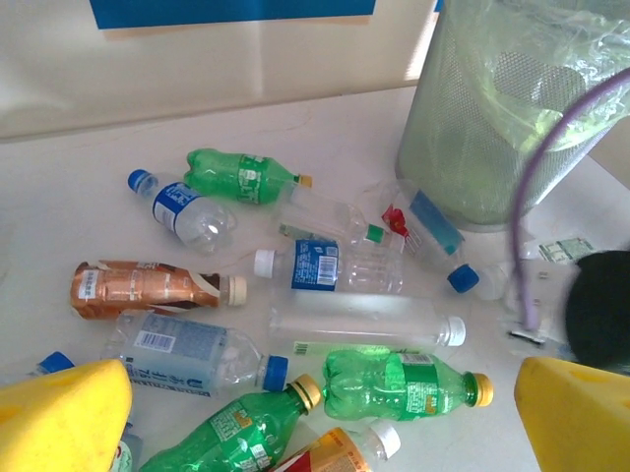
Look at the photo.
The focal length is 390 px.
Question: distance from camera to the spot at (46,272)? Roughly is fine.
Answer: Close to 17 in.

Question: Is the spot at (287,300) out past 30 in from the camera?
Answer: no

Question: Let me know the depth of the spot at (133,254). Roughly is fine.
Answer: 18 in, roughly.

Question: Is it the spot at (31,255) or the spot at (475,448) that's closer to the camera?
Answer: The spot at (475,448) is nearer the lens.

